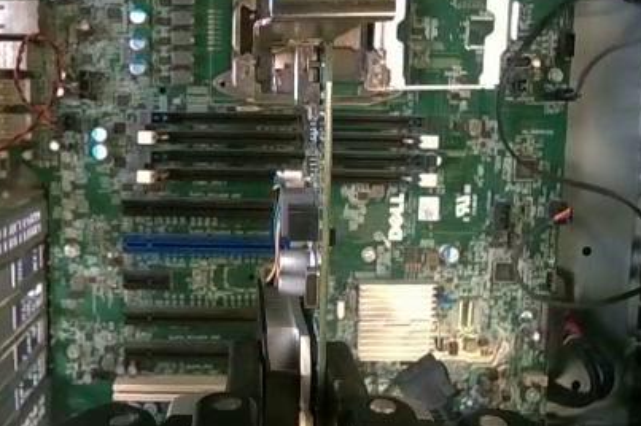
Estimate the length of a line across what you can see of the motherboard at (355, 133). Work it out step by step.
Real span: about 28.7 cm
Endpoints: (39, 132), (564, 135)
Span in pixels = sqrt((564 - 39)^2 + (135 - 132)^2) = 525 px
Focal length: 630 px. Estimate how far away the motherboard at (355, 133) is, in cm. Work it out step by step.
Distance from the camera = focal length * real span / span in pixels = 630 * 28.7 / 525 = 34.4 cm
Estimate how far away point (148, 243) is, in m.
0.34
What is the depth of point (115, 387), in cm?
34.4
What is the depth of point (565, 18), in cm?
33.5
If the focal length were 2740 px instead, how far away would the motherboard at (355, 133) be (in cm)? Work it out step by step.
Distance from the camera = focal length * real span / span in pixels = 2740 * 28.7 / 525 = 149.8 cm
